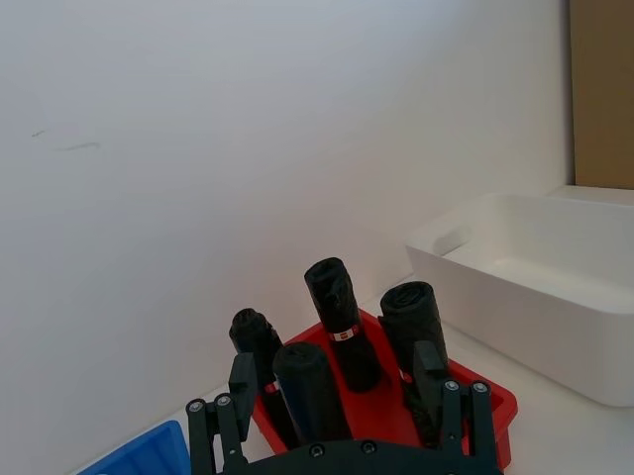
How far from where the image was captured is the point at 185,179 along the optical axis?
18.48 inches

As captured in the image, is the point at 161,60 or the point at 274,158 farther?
the point at 274,158

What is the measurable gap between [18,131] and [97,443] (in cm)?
37.0

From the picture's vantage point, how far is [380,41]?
56.2cm

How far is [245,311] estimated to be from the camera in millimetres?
372

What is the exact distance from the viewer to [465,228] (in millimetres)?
589

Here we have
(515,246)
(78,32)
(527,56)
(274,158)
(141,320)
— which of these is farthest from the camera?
(527,56)

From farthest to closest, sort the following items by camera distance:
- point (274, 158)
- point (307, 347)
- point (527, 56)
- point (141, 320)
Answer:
point (527, 56), point (274, 158), point (141, 320), point (307, 347)

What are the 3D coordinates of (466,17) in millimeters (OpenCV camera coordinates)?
(238, -347, 624)

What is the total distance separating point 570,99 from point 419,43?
40.7 centimetres

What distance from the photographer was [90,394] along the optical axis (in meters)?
0.457

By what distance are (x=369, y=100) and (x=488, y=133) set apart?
26.4 centimetres

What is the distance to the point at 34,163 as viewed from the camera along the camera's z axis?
1.303 ft

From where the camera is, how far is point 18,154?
39.0cm

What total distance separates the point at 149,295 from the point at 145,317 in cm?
2.8

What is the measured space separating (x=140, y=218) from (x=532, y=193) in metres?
0.726

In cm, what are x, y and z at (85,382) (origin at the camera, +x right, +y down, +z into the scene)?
(-27.2, 17.6, 45.2)

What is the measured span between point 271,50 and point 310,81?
64mm

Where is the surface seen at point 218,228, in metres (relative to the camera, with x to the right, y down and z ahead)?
(-0.128, -0.005, 0.497)

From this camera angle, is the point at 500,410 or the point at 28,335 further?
the point at 28,335

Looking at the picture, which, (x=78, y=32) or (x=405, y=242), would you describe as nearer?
(x=78, y=32)

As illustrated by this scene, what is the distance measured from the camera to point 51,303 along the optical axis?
1.385 feet

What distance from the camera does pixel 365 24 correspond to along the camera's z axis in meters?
0.545
